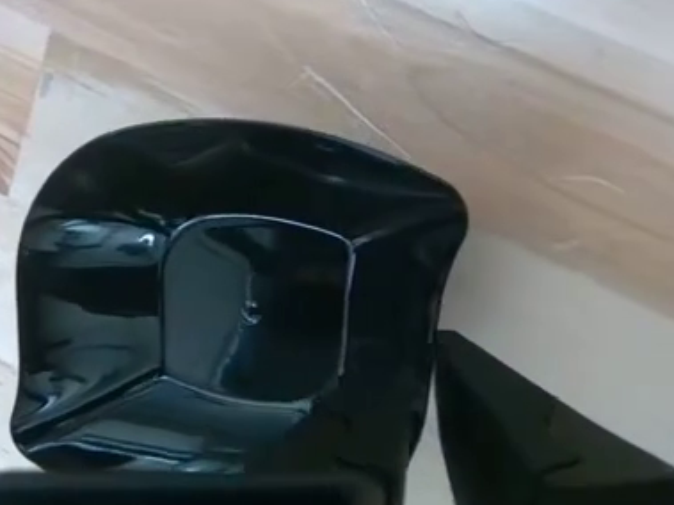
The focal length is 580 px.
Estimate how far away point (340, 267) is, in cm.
10.2
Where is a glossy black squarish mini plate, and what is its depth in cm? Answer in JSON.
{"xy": [237, 248], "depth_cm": 10.3}
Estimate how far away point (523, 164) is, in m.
0.120
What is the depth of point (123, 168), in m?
0.102
